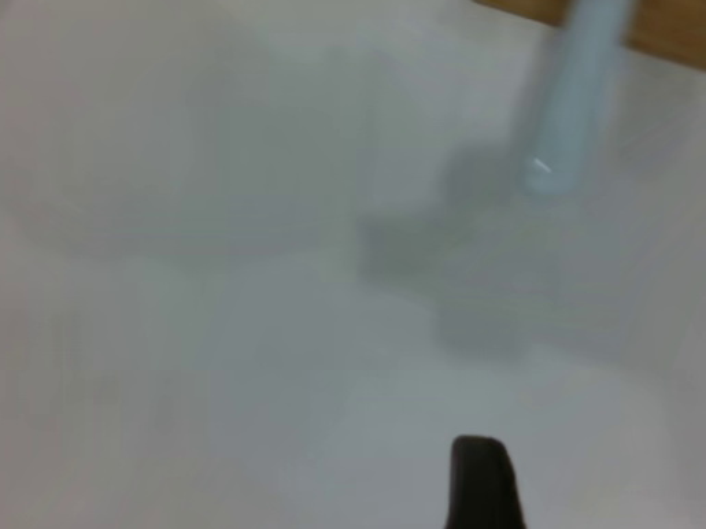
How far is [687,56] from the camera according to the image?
0.197m

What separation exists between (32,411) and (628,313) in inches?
7.49

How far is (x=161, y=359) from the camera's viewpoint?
0.865 ft

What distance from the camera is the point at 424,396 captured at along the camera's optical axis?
0.839ft

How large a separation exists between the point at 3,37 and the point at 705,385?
22.7 centimetres

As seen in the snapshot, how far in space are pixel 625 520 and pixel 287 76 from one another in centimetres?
16.8

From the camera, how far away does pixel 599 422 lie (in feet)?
0.822

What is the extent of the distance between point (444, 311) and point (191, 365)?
0.082 meters

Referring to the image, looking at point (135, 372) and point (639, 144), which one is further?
point (135, 372)

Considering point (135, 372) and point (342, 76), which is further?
point (135, 372)

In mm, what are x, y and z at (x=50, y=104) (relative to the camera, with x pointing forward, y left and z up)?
(247, 89, 47)

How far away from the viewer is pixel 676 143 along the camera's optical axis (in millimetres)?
227

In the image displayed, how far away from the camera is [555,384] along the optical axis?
0.249m

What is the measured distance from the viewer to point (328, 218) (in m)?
0.245

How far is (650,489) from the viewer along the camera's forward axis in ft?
0.833

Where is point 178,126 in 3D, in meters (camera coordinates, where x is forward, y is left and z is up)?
(0.244, 0.051, 0.040)
